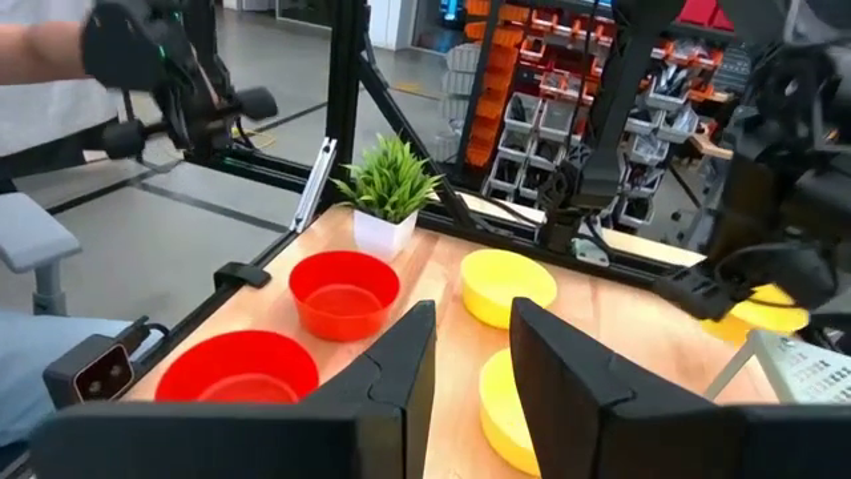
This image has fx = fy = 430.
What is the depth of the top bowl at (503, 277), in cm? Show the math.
Actual size ≈ 11.6 cm
Edge pixels: (463, 288), (556, 288)
Apparent size = 556 - 463 = 93 px
Distance from the camera = focal length × actual size / apparent size = 430 × 11.6 / 93 = 53.6 cm
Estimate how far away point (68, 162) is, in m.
2.054
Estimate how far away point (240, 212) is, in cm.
207.8
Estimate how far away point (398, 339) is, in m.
0.080
